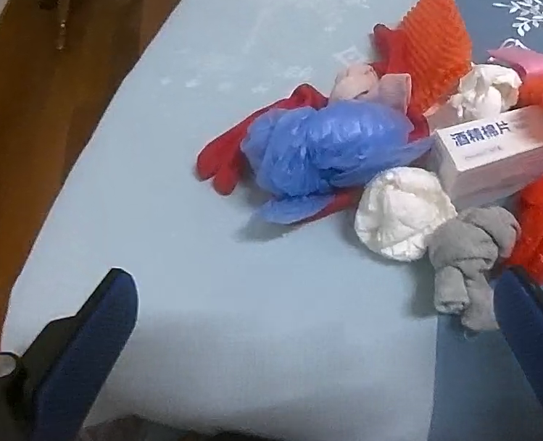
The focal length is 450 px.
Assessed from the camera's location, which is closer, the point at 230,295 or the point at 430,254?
the point at 430,254

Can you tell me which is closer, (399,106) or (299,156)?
(299,156)

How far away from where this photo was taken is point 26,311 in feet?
0.901

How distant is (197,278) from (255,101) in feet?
0.498

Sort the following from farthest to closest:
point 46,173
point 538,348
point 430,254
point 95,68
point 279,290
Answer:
point 95,68, point 46,173, point 279,290, point 430,254, point 538,348

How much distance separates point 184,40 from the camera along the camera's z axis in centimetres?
39.9

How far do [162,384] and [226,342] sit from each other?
4.7 centimetres

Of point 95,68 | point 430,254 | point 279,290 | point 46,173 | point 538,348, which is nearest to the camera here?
point 538,348

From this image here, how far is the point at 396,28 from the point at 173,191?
0.252 m

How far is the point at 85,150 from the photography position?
1.117ft

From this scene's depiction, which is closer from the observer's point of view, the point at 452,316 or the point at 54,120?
the point at 452,316

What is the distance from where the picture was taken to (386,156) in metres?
0.238

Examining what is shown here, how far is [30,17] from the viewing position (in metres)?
1.353

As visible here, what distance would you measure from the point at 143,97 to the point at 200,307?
0.646 feet

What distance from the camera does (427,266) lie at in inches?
10.25

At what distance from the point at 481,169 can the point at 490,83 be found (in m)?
0.061

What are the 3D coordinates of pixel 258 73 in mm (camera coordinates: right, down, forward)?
(-12, -124, 363)

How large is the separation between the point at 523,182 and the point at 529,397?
141 millimetres

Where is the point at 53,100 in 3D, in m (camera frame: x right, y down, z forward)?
(-0.649, -0.324, 1.160)

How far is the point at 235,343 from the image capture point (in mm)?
252

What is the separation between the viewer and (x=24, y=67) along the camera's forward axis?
125.6cm

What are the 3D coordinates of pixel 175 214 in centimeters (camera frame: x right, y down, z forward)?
(-6.6, -0.3, 30.0)

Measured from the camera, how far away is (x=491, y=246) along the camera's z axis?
8.67 inches
